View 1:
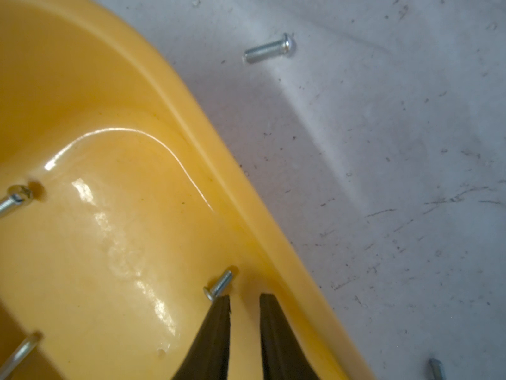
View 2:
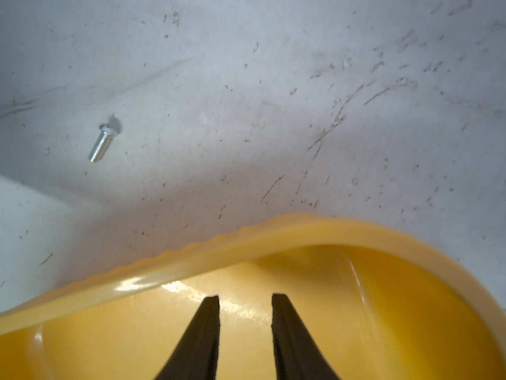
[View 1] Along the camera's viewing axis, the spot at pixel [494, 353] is 147 millimeters out.
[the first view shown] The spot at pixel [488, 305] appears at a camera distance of 144 millimeters.
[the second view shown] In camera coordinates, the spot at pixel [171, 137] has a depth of 123 millimeters.
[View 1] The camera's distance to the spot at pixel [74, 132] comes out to 94 millimeters.
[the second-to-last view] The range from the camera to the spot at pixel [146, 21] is 105 millimeters.
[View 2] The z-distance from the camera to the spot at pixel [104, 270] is 134 millimeters.
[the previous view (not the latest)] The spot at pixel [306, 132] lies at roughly 121 millimeters from the camera.
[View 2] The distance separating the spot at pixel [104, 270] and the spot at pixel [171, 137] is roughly 92 millimeters.
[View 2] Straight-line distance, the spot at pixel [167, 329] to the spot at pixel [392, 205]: 149 millimeters.
